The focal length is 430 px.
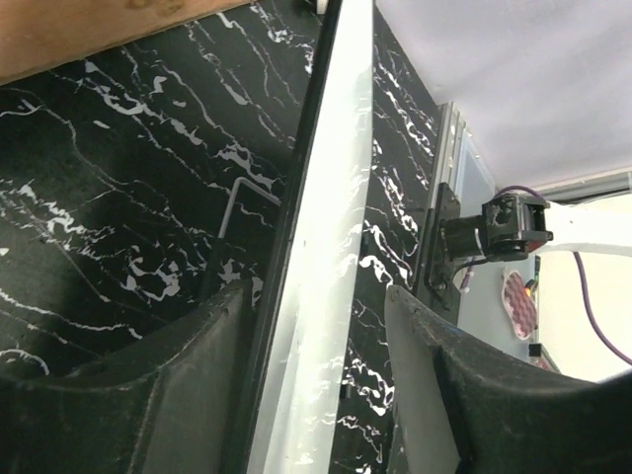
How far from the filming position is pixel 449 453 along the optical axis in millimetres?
79

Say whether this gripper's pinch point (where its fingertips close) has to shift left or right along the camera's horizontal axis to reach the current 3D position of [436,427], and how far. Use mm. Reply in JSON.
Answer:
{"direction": "right", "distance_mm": 25}

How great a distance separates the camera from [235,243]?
0.358 meters

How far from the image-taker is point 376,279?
1.683 ft

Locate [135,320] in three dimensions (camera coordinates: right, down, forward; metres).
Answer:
(-0.119, 0.055, 0.282)

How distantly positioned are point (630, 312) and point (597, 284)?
0.209 metres

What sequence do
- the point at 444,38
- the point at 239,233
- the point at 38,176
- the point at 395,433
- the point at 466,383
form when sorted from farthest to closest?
the point at 444,38
the point at 395,433
the point at 239,233
the point at 38,176
the point at 466,383

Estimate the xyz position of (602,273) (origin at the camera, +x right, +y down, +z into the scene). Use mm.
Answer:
(1602, 202, 2331)

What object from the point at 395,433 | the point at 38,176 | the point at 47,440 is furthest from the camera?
the point at 395,433

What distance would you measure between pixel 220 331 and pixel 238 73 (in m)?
0.331

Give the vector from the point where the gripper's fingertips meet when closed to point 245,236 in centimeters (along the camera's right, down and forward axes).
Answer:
(-6.0, -1.9, 21.8)

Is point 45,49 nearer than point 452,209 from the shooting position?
Yes

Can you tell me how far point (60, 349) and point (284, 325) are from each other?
186mm

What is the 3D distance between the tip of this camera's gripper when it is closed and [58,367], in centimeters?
18.4

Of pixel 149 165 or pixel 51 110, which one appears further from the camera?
pixel 149 165

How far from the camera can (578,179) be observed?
0.880 metres

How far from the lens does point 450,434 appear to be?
77 mm

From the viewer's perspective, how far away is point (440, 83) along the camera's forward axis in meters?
0.764

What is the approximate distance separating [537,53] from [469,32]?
118 mm

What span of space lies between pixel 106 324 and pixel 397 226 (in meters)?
0.397

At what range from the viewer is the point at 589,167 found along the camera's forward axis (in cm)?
85.0

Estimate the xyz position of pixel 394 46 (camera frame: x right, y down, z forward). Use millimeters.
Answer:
(122, -294, 658)

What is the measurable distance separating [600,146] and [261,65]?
0.714 meters

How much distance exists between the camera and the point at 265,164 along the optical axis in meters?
0.400

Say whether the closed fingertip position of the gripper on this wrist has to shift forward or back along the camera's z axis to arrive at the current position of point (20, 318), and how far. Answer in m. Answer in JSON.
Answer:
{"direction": "forward", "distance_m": 0.085}

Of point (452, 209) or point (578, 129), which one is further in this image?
point (578, 129)

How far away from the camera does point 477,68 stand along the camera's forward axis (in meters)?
0.724
